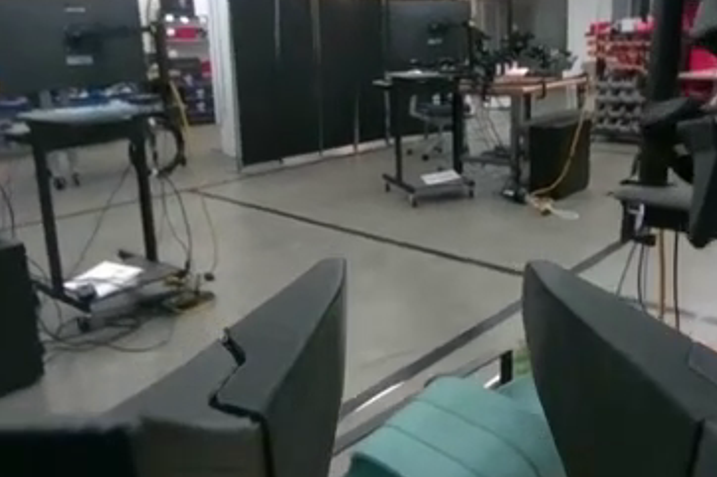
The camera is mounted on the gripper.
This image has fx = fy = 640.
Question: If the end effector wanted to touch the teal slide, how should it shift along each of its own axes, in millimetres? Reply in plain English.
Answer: To get to the teal slide: 32 mm right, 205 mm down and 169 mm forward.

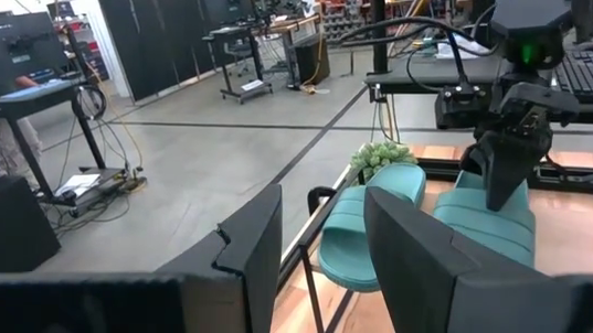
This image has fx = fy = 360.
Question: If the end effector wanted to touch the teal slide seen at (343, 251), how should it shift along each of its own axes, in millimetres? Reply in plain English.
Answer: To get to the teal slide seen at (343, 251): 50 mm right, 213 mm down and 251 mm forward.

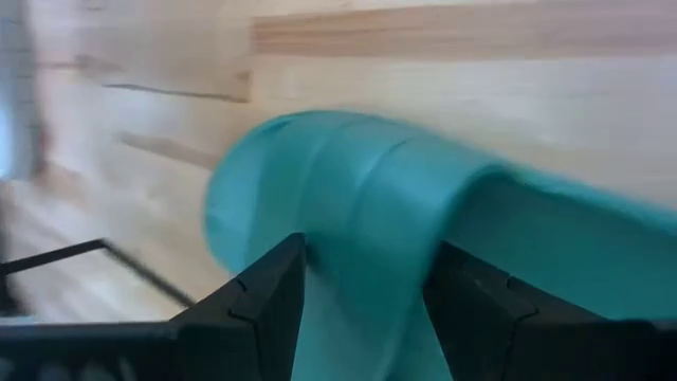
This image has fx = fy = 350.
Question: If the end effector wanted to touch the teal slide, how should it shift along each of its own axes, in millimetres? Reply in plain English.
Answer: To get to the teal slide: 55 mm right, 7 mm up and 11 mm forward.

